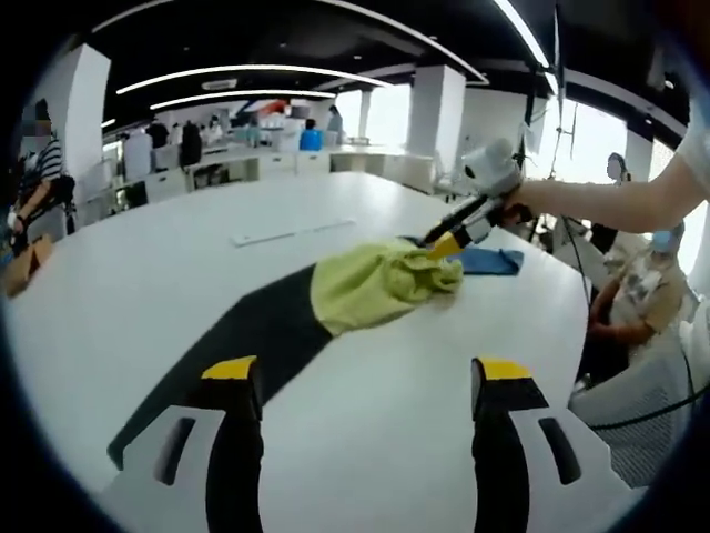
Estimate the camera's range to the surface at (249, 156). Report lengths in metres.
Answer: It's 2.03 metres away.
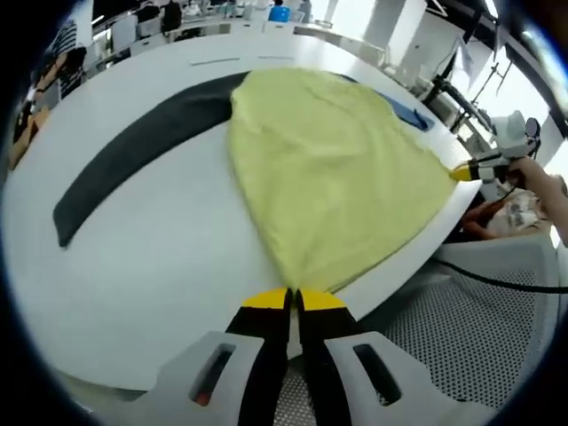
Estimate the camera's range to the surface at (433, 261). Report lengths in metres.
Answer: It's 0.17 metres away.
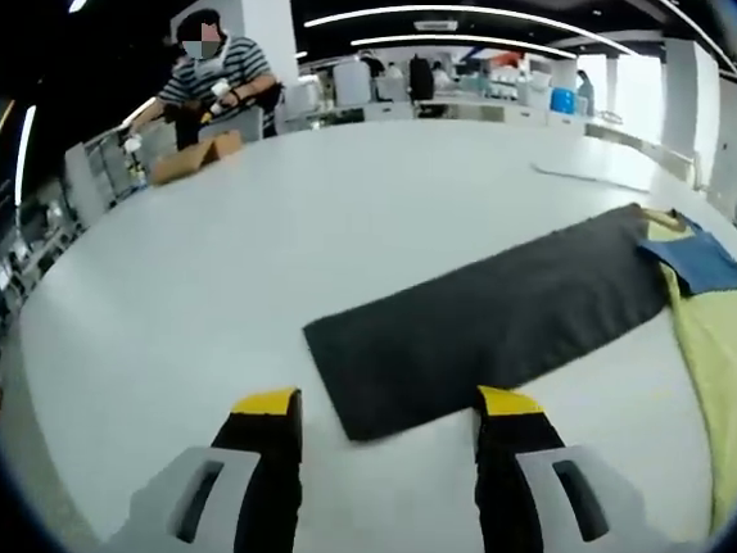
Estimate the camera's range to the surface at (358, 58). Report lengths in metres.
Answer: It's 1.77 metres away.
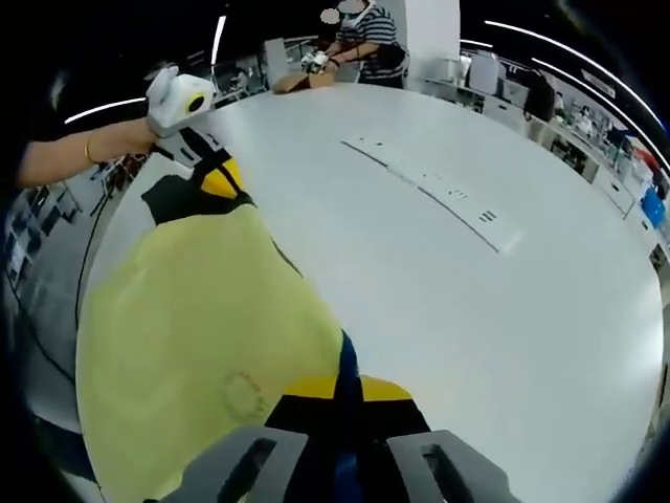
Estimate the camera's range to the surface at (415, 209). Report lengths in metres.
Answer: It's 0.21 metres away.
